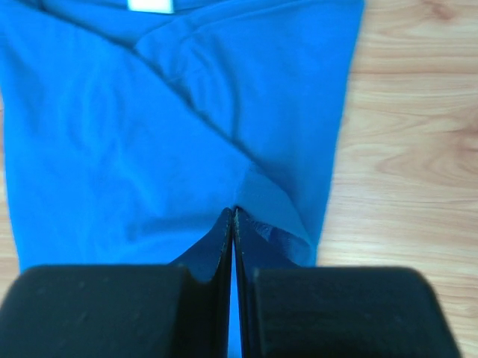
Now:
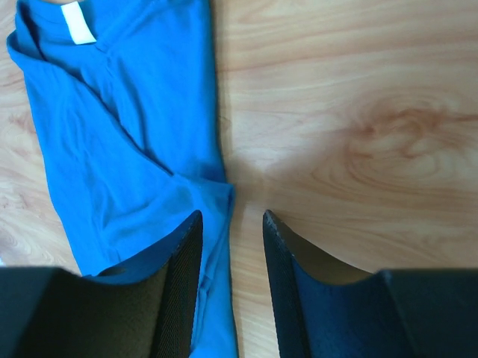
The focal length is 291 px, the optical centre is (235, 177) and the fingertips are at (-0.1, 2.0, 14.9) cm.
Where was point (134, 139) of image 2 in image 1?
[220, 127]
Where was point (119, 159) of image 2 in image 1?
[182, 152]
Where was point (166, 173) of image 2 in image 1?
[254, 168]
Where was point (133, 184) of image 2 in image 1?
[197, 185]
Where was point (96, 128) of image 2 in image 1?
[146, 112]
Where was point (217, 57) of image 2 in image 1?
[353, 59]
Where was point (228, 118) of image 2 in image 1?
[347, 115]
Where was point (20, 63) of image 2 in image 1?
[6, 13]
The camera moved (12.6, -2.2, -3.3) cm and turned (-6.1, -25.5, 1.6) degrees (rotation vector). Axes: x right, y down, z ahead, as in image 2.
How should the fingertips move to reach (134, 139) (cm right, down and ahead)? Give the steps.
In image 1: (220, 127)
Lens distortion: small
Corrected for the turn = (220, 127) rotated by (6.1, 25.5, -1.6) degrees = (355, 87)
Shift in x = 355 - 134 = 221 px
Pixels from centre = 355 - 235 = 120 px
Depth = (focal length * move right - pixels from centre * move ahead) / shift = (291 * 12.6 - 120 * (-3.3)) / 221 = (3666.6 - (-396)) / 221 = 4062.6 / 221 = 18.4 cm
Right of the camera = (x - centre x) * depth / focal length = (134 - 235) * 18.4 / 291 = -6.4 cm
Down from the camera = (y - centre y) * depth / focal length = (139 - 177) * 18.4 / 291 = -2.4 cm
Offset = (right, down, depth) - fingertips = (-6.4, -2.4, 18.4) - (-0.1, 2.0, 14.9) = (-6.3, -4.4, 3.5) cm
Between the fingers? no
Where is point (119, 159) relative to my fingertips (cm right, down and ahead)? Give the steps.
In image 1: (182, 152)
Lens distortion: small
Corrected for the turn = (182, 152) rotated by (6.1, 25.5, -1.6) degrees = (313, 119)
Shift in x = 313 - 119 = 194 px
Pixels from centre = 313 - 235 = 78 px
Depth = (focal length * move right - pixels from centre * move ahead) / shift = (291 * 12.6 - 78 * (-3.3)) / 194 = (3666.6 - (-257.4)) / 194 = 3924 / 194 = 20.2 cm
Right of the camera = (x - centre x) * depth / focal length = (119 - 235) * 20.2 / 291 = -8.1 cm
Down from the camera = (y - centre y) * depth / focal length = (159 - 177) * 20.2 / 291 = -1.2 cm
Offset = (right, down, depth) - fingertips = (-8.1, -1.2, 20.2) - (-0.1, 2.0, 14.9) = (-8.0, -3.2, 5.3) cm
Between the fingers? no
